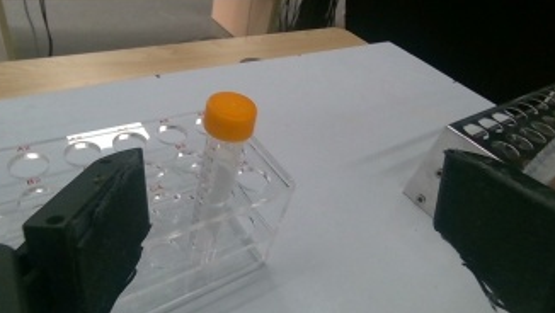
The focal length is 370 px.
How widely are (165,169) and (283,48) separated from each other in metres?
0.41

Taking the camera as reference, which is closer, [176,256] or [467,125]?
[176,256]

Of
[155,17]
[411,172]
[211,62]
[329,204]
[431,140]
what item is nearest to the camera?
[329,204]

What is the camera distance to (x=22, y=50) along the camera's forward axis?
152.8 cm

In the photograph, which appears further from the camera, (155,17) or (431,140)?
(155,17)

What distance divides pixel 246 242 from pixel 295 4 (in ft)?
5.95

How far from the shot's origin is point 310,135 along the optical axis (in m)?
0.36

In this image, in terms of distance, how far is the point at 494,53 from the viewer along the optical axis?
3.390ft

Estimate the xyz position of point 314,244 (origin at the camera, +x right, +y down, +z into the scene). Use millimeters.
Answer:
(25, 62, 261)

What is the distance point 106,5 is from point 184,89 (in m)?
2.14

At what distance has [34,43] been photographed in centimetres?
155.5

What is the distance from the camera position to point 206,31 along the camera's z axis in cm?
216.3

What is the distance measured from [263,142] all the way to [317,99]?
0.11 m

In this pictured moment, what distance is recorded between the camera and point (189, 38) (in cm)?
202.4

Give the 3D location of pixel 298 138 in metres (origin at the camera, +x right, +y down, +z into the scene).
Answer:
(0.020, -0.017, 0.354)

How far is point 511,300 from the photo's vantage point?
78 mm

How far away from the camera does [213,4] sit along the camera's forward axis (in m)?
2.30

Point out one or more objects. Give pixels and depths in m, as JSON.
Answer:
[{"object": "orange-capped tube", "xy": [220, 170], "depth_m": 0.161}]
